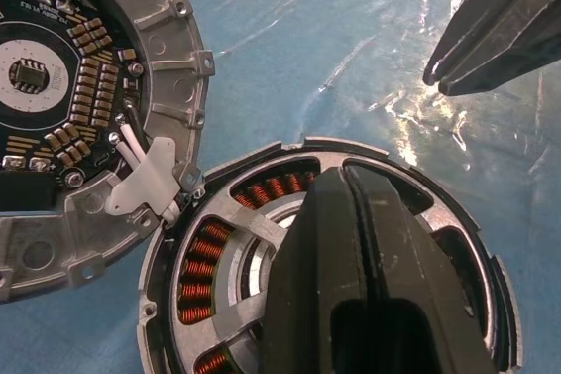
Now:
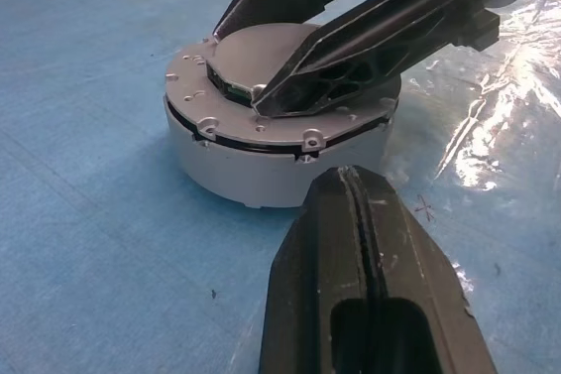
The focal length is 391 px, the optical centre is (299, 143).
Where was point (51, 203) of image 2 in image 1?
out of view
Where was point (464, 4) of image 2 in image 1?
moved
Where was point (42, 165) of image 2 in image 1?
out of view
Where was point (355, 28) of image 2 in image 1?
moved
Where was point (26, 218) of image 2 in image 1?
out of view
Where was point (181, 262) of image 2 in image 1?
out of view
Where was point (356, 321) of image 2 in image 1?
on the gripper
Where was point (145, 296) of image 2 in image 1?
out of view
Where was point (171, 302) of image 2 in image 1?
out of view
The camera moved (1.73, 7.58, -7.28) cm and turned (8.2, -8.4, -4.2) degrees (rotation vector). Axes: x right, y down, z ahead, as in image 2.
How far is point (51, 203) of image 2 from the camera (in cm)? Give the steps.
Same point in image 1: out of view, so can't triangulate
Depth by eye ~ 14.7 cm
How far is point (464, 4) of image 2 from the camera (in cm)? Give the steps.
Same point in image 1: it moved, so can't triangulate
Depth by eye ~ 11.8 cm
